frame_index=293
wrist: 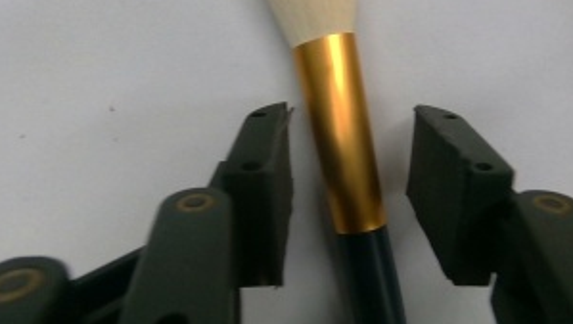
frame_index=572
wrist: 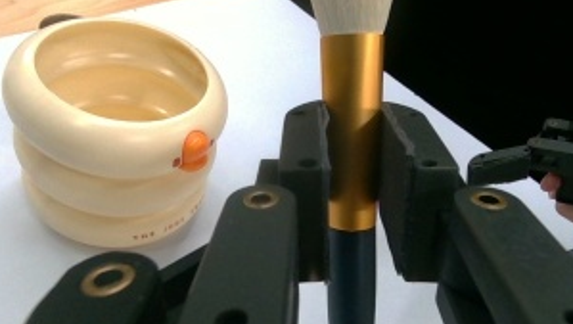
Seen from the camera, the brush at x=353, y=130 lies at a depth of 10.2 cm.
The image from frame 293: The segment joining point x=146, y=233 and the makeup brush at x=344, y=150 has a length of 5.5 cm.
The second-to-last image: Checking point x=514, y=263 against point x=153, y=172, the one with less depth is point x=514, y=263.
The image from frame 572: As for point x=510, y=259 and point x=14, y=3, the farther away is point x=14, y=3.
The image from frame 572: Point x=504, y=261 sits 5.8 cm from the camera.
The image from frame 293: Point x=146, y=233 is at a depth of 11.0 cm.
